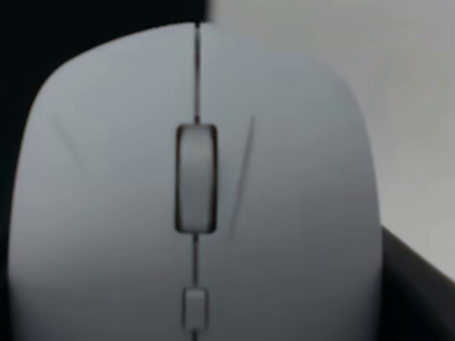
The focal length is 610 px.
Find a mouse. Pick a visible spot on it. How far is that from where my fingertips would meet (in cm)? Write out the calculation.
Where the fingertips would meet: at (186, 253), depth ≈ 12.0 cm
Mouse: at (194, 197), depth ≈ 10.0 cm
Forward = object depth − fingertip depth = 10.0 − 12.0 = -2.0 cm
Right of the fingertips ≈ 0.1 cm
Down from the fingertips ≈ -1.4 cm
Total distance = √(forward² + right² + down²) = √((-2.0)² + 0.1² + (-1.4)²) = 2.4 cm
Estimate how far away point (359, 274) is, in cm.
10.1
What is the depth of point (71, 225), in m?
0.10
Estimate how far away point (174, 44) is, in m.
0.10
